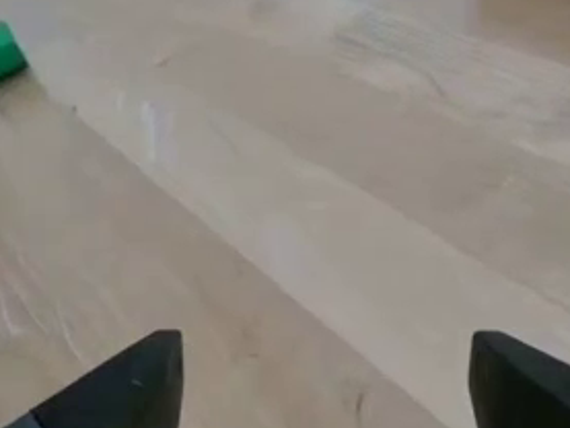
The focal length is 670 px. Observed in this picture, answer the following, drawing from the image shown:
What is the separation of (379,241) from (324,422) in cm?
6.5

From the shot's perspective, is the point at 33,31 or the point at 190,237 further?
the point at 33,31

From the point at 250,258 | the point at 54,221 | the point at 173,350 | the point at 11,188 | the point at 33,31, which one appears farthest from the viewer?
the point at 33,31

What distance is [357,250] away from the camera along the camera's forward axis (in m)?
0.216

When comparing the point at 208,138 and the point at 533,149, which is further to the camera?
the point at 208,138

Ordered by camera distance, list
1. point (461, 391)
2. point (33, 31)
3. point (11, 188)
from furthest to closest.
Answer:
point (33, 31) > point (11, 188) > point (461, 391)

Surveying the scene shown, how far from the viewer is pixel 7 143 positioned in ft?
1.085

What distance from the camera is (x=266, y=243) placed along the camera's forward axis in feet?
0.752

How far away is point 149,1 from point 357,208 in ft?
0.814

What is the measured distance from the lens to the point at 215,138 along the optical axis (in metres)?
0.283

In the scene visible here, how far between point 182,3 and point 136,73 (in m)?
0.075

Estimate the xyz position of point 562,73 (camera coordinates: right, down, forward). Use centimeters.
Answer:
(10.3, -5.2, 25.4)

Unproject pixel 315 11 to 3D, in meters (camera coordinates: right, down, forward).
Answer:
(0.015, -0.102, 0.344)

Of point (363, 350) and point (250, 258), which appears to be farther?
point (250, 258)

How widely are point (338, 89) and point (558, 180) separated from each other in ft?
0.343

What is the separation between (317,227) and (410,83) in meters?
0.085

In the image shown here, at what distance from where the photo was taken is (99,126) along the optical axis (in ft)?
1.043

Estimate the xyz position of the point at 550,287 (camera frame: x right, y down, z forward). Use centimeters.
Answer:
(7.3, 2.0, 18.6)

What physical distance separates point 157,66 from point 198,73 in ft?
0.100

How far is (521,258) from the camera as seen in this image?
0.646 feet

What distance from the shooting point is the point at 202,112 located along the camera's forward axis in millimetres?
302

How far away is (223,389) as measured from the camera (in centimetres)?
18.9

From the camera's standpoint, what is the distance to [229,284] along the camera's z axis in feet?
0.717
